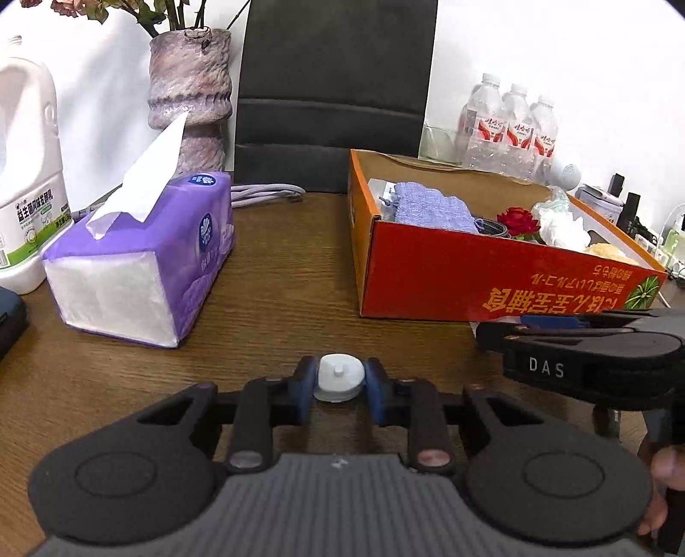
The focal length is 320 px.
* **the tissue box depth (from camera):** 13.2 centimeters
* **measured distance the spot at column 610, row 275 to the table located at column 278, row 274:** 27.1 centimeters
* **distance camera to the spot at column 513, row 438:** 6.0 centimeters
